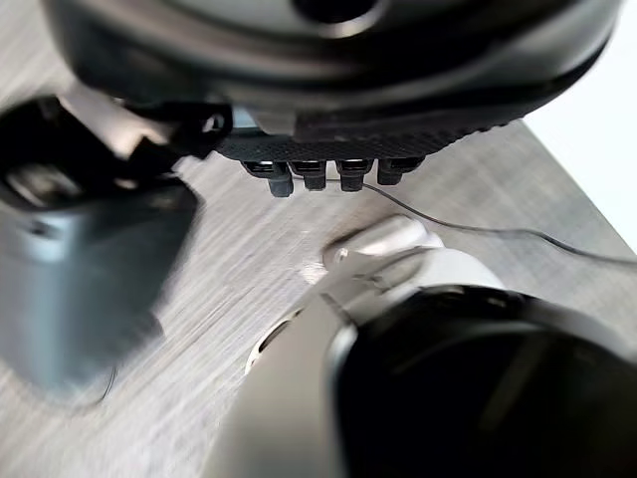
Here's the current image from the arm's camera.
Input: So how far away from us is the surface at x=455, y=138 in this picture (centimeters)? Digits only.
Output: 7.1
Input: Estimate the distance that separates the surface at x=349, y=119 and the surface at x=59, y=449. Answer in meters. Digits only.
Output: 0.978
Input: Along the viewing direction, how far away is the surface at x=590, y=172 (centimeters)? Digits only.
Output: 63.9
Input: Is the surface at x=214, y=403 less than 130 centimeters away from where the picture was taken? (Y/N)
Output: Y
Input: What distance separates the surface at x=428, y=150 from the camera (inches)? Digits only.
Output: 3.2
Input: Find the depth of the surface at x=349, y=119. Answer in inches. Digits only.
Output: 2.2
